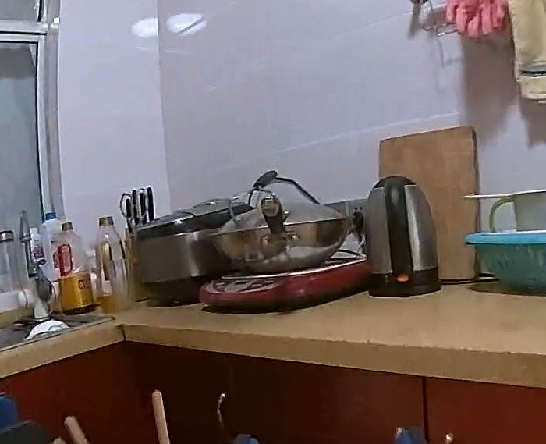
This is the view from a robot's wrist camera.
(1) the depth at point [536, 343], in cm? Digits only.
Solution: 46.2
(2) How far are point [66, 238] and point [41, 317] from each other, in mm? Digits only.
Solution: 241
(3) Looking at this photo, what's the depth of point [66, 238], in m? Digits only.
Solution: 1.335
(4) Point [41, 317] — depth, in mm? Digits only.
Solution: 1283
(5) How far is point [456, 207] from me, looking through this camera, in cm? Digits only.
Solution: 99.7
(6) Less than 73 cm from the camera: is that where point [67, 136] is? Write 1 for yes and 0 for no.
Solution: 0
